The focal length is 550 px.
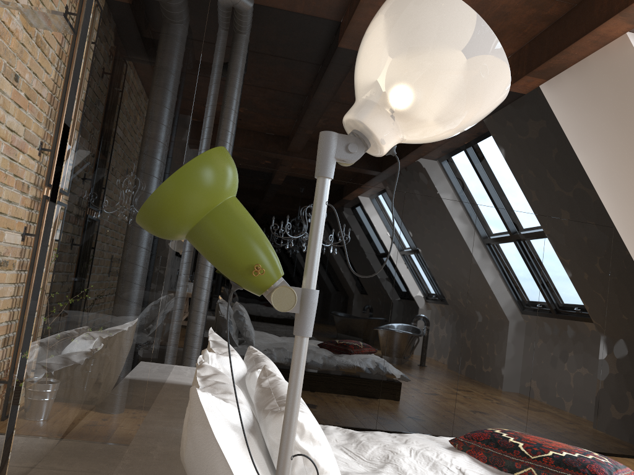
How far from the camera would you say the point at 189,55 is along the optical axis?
178cm

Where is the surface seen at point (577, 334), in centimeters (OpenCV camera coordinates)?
(230, 85, 484)

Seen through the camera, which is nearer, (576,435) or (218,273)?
(218,273)

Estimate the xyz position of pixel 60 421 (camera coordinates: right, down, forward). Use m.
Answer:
(-0.41, 0.29, 0.87)

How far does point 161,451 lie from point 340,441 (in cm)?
103

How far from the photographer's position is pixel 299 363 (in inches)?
33.4

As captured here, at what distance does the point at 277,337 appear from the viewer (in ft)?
14.5

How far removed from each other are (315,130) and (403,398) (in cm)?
235

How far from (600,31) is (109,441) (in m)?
3.88

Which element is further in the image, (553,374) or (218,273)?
(553,374)

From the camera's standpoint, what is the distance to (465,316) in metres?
4.68

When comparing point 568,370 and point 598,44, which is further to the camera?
point 568,370

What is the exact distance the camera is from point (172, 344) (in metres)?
2.94

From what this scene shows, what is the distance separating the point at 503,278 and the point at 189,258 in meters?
2.82

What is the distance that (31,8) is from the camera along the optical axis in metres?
2.29

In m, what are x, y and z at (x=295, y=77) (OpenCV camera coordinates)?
(-0.18, -1.34, 4.59)

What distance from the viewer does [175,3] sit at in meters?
1.36

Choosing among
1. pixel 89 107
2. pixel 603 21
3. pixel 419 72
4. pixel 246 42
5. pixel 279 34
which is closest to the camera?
pixel 89 107

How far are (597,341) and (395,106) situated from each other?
4.80 meters

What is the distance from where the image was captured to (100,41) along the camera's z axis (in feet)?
2.54

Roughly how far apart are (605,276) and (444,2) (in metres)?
4.81

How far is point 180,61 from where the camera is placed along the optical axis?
1.60 meters

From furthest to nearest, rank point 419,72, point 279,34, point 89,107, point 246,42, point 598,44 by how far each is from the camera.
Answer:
1. point 279,34
2. point 246,42
3. point 598,44
4. point 419,72
5. point 89,107
